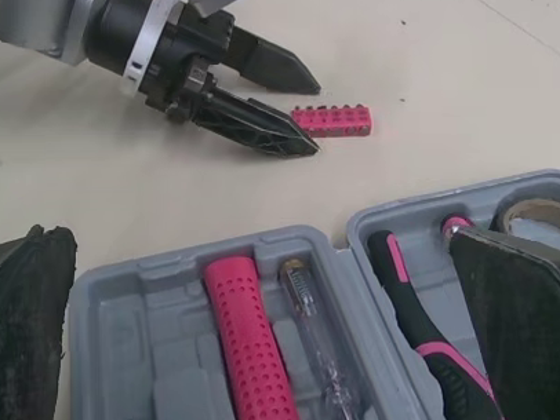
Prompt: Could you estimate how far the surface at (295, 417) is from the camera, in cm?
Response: Roughly 20.1 cm

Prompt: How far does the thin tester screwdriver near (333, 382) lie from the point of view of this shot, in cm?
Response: Roughly 21.6 cm

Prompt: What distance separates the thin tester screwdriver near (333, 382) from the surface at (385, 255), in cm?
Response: Roughly 6.3 cm

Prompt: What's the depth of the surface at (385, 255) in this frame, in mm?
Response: Roughly 248 mm

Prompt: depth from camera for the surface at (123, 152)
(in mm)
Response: Roughly 319 mm

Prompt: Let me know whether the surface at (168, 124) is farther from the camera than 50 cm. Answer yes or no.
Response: No

